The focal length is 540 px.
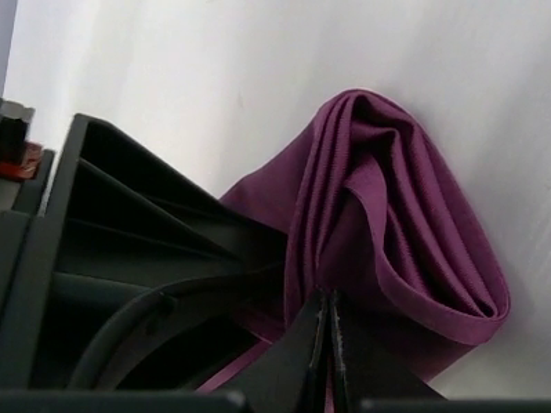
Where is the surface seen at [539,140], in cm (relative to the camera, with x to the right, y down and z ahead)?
(6.1, -1.6, 12.0)

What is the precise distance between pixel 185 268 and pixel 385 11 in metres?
0.10

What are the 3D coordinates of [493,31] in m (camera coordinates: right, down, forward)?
(0.055, -0.044, 0.133)

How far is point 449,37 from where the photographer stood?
144 mm

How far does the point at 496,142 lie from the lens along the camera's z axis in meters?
0.13

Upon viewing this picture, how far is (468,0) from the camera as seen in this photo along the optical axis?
0.14 m

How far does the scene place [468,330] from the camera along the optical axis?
0.12 m

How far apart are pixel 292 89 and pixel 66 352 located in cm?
12.7

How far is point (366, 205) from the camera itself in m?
0.14

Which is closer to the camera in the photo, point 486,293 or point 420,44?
point 486,293

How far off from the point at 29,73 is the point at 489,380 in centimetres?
50.8

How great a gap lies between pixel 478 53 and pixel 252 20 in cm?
11.2

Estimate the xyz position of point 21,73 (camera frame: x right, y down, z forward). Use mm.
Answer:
(-239, -125, 549)

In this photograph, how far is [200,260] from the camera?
14.8cm

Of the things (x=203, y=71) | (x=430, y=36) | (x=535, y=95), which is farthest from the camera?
(x=203, y=71)

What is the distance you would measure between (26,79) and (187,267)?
0.46m

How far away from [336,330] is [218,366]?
5.9 cm

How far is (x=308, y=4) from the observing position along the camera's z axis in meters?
0.20

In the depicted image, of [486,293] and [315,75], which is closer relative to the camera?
[486,293]

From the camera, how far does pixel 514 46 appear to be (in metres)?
0.13

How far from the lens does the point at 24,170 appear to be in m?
0.13

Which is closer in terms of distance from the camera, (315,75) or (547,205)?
(547,205)

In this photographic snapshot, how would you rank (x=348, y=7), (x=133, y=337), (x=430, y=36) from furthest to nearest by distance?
(x=348, y=7) → (x=430, y=36) → (x=133, y=337)
